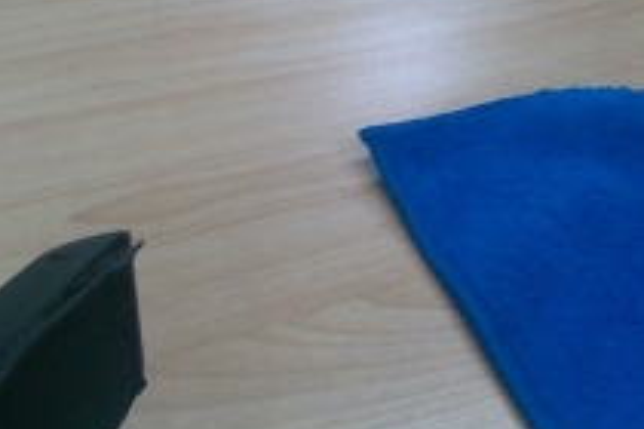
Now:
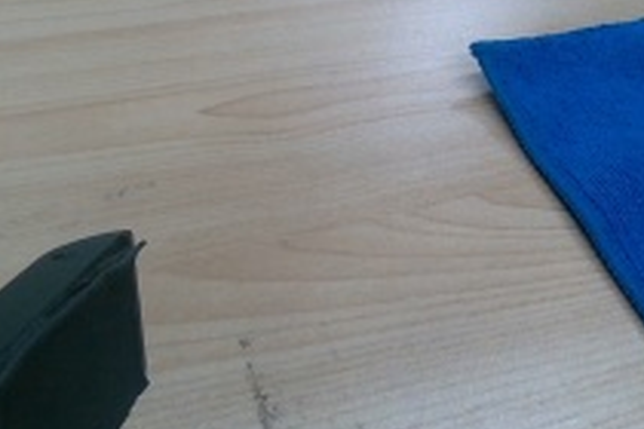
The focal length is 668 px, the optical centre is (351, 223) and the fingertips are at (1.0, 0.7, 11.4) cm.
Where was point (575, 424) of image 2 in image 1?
out of view
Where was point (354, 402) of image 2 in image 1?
out of view
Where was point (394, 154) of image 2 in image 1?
[276, 255]
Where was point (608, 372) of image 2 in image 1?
out of view
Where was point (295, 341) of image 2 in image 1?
out of view
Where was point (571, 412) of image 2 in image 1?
out of view
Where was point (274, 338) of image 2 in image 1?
out of view
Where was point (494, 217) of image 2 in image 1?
[379, 321]
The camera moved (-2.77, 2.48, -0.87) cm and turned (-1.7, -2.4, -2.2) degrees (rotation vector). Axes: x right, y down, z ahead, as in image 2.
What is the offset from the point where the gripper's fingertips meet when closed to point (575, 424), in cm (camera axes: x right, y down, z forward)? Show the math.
Same point in image 1: out of view, so can't triangulate
Depth by eye ~ 16.3 cm
Right of the camera = (x - centre x) * depth / focal length = (575 - 351) * 16.3 / 668 = 5.5 cm
Down from the camera = (y - centre y) * depth / focal length = (424 - 223) * 16.3 / 668 = 4.9 cm
From the fingertips = (right, down, depth) - fingertips = (5.5, 4.9, 16.3) - (1.0, 0.7, 11.4) = (4.5, 4.2, 4.9) cm
Between the fingers? no
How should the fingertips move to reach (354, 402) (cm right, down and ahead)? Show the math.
Same point in image 1: out of view, so can't triangulate
Depth by eye ~ 15.8 cm
Right of the camera = (x - centre x) * depth / focal length = (354 - 351) * 15.8 / 668 = 0.1 cm
Down from the camera = (y - centre y) * depth / focal length = (402 - 223) * 15.8 / 668 = 4.2 cm
From the fingertips = (right, down, depth) - fingertips = (0.1, 4.2, 15.8) - (1.0, 0.7, 11.4) = (-0.9, 3.5, 4.4) cm
Between the fingers? no
